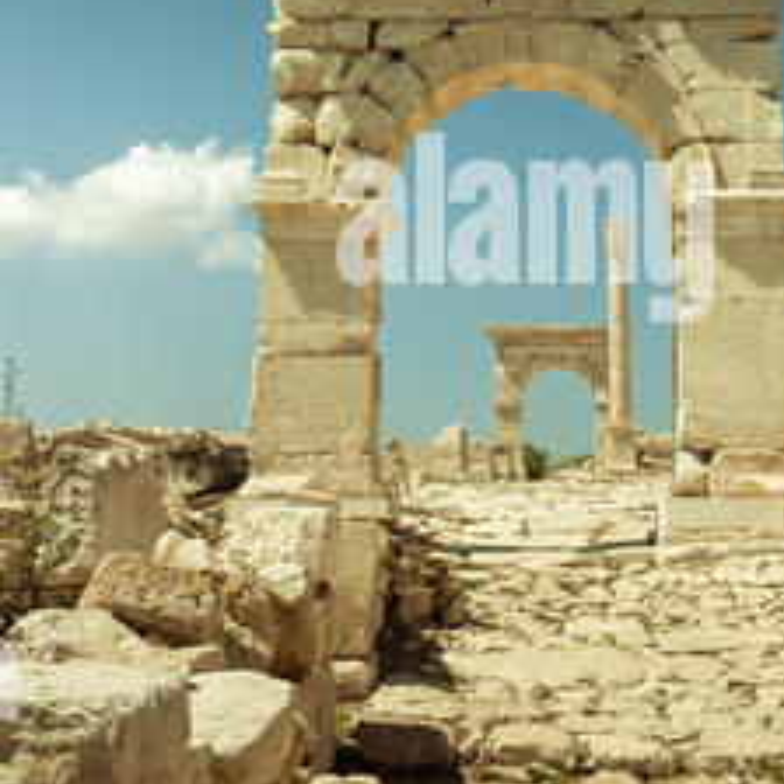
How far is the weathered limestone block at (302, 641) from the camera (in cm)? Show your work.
Endpoints: (303, 604), (301, 684)
Actual size ≈ 27.2 cm
Apparent size = √((303 − 301)² + (684 − 604)²) = 80 px
Focal length ≈ 1090 px
Depth = focal length × actual size / apparent size = 1090 × 27.2 / 80 = 370.6 cm
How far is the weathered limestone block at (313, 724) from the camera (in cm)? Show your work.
Endpoints: (318, 663), (317, 774)
Actual size ≈ 38.1 cm
Apparent size = √((318 − 317)² + (774 − 663)²) = 111 px
Depth = focal length × actual size / apparent size = 1090 × 38.1 / 111 = 374.1 cm
